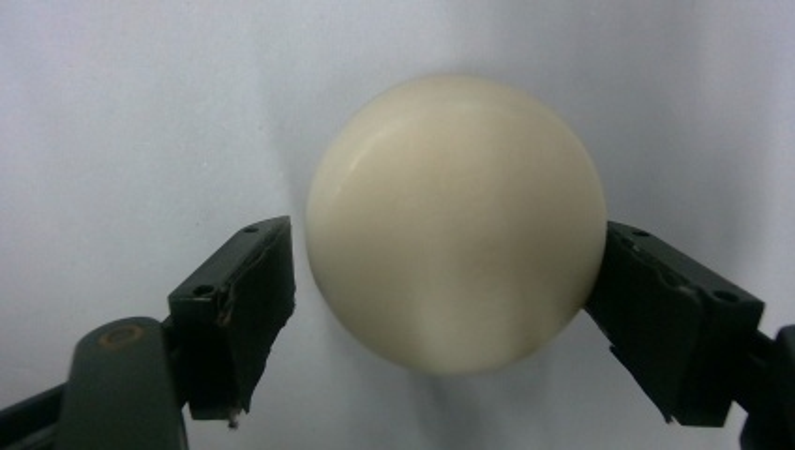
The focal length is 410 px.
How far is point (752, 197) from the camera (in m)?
0.120
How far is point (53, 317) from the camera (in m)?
0.128
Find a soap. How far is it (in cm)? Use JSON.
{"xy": [456, 212], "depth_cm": 8.1}
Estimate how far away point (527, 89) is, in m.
0.110
